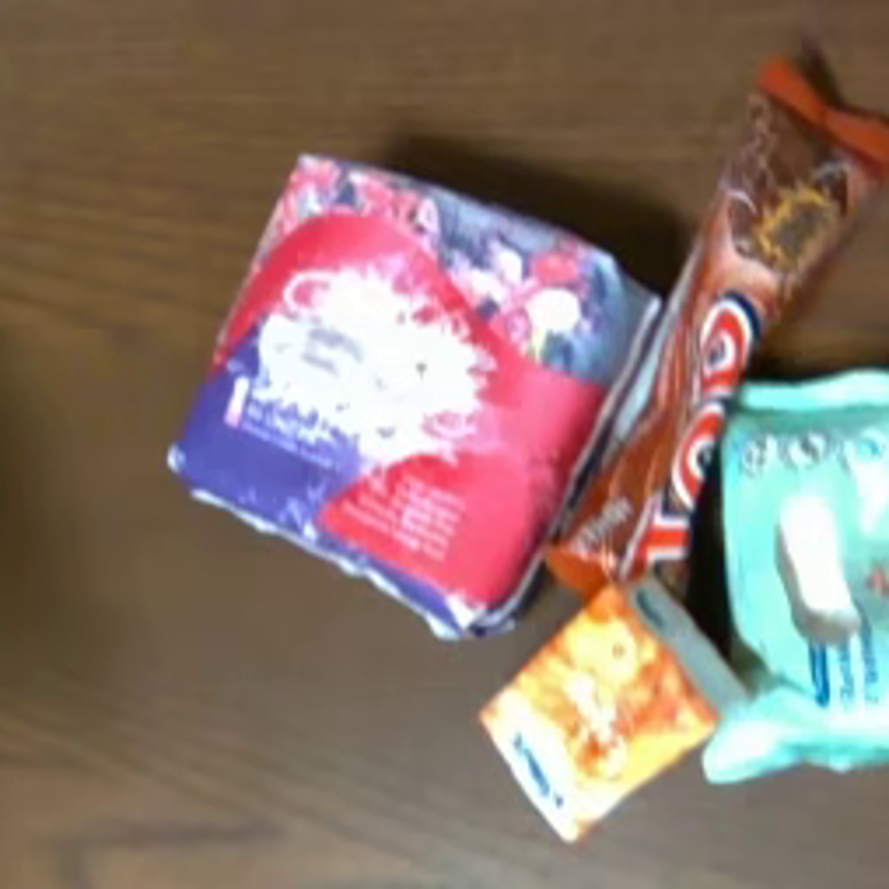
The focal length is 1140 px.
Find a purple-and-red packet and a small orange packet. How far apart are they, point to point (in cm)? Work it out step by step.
Purple-and-red packet: at (404, 393), depth ≈ 35.4 cm
Small orange packet: at (607, 705), depth ≈ 33.3 cm
Offset across the image ≈ 11.1 cm
Depth offset = 35.4 - 33.3 = 2.1 cm
Total distance = √(offset across the image² + depth offset²) = √(11.1² + 2.1²) = 11.3 cm
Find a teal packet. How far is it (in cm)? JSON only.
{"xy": [869, 568], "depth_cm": 31.2}
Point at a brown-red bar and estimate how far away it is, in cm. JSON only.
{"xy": [736, 309], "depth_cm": 33.4}
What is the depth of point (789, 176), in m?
0.337
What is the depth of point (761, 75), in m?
0.349
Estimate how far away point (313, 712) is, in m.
0.430
